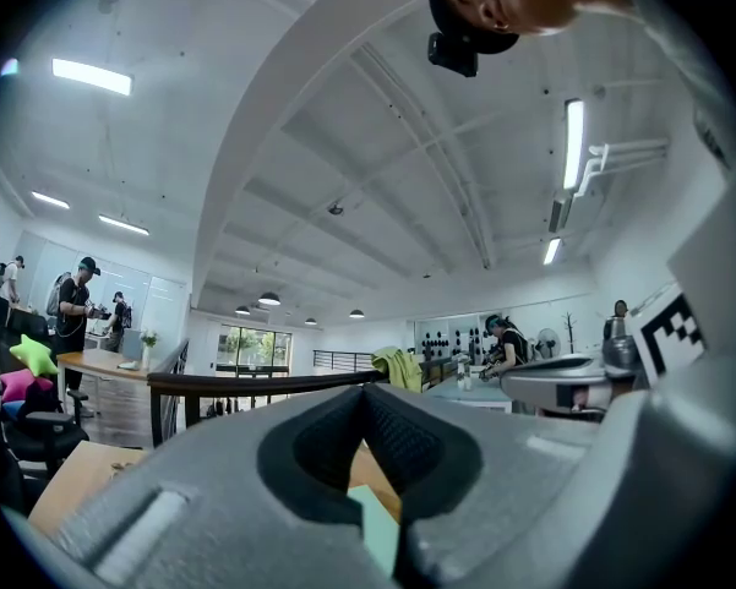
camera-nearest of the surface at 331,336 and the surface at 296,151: surface at 296,151
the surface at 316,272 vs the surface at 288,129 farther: surface at 316,272
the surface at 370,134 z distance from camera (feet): 6.1
